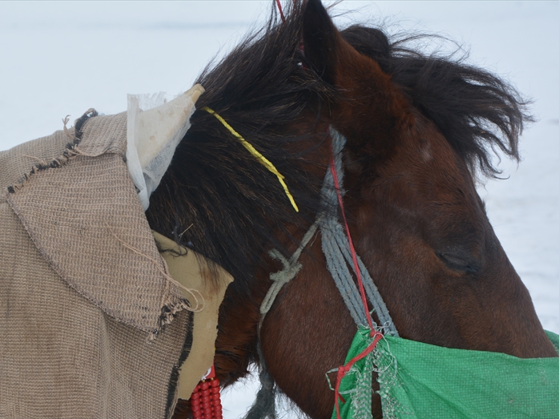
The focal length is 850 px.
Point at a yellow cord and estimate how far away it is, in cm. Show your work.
Pixel: (255, 155)
Edge pixels: (208, 106), (299, 210)
Span in the image = √((299 - 208)² + (210 - 106)²) = 138 px
True span ≈ 13.7 cm
Depth = focal length · true span / span in the image = 850 · 13.7 / 138 = 84.4 cm
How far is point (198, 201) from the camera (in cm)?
84.5
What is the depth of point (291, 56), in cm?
87.8
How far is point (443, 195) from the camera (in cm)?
85.6
